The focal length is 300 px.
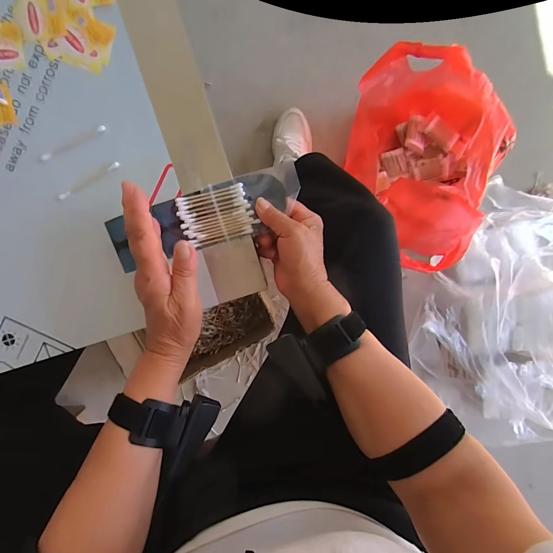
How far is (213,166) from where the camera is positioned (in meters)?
0.328

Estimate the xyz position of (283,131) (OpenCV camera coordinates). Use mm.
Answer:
(16, -340, 709)

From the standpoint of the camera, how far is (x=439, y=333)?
1.797 feet

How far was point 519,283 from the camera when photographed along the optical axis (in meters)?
0.610

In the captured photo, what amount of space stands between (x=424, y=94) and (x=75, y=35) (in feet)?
2.180

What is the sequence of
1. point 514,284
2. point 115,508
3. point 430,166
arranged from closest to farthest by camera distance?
point 115,508 → point 514,284 → point 430,166

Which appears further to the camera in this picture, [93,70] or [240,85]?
[240,85]

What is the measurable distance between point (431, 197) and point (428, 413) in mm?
536

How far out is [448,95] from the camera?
2.163ft

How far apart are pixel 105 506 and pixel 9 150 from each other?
0.350 metres

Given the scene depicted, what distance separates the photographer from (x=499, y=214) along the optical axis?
0.664m

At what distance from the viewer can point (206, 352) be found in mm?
750

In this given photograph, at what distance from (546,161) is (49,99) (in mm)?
1067

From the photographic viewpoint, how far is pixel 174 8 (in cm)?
30.7

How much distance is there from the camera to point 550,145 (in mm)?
800

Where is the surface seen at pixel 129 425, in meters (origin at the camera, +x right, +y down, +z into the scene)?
(-0.123, 0.124, 0.253)

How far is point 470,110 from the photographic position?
0.668 metres

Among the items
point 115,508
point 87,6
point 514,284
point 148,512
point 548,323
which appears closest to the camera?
point 115,508

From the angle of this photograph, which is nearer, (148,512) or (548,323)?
(148,512)

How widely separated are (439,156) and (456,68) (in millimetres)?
188

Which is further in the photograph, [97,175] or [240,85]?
[240,85]

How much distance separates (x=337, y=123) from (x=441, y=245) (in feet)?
1.340

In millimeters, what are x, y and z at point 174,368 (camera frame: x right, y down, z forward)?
(-94, 85, 280)
